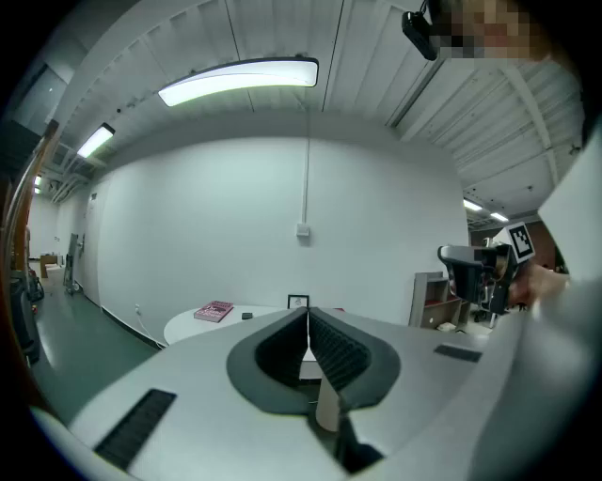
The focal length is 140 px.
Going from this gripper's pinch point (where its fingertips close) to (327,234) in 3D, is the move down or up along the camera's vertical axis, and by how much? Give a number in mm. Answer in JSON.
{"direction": "up", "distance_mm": 94}

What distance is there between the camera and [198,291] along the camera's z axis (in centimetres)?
98.1

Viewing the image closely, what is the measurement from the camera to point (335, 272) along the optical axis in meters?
1.033

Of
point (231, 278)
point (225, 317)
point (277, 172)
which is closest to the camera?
point (225, 317)

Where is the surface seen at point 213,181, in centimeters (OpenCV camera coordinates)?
(-76.7, -50.4, 106.4)

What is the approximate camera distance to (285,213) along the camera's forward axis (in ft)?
3.473

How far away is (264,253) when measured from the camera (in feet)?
3.376

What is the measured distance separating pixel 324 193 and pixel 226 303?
1.082m

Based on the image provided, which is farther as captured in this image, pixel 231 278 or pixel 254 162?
pixel 254 162

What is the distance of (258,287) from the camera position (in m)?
1.005

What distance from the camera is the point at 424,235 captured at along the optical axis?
109.1cm

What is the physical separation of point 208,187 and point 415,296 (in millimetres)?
2045

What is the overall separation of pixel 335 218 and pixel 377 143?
0.936 m

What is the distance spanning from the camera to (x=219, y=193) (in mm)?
1057

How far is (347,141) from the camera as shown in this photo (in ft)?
3.730

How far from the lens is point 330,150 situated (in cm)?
111.9

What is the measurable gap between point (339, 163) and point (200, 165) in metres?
1.264

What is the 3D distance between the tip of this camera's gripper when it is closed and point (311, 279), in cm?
94.6

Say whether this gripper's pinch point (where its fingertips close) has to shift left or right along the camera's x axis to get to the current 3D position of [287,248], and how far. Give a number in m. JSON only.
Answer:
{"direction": "left", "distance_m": 0.121}

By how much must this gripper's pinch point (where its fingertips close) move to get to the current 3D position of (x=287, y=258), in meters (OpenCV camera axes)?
(-0.121, 0.086, 0.921)

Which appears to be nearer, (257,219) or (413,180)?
(257,219)

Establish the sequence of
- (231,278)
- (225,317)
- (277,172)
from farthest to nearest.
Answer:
(277,172) → (231,278) → (225,317)

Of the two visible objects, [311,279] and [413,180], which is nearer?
[311,279]

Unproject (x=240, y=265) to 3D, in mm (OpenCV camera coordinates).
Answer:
(-472, 194, 1015)

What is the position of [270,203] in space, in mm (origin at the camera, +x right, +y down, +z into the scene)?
(-249, -282, 1062)

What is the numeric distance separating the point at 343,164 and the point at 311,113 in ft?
2.272
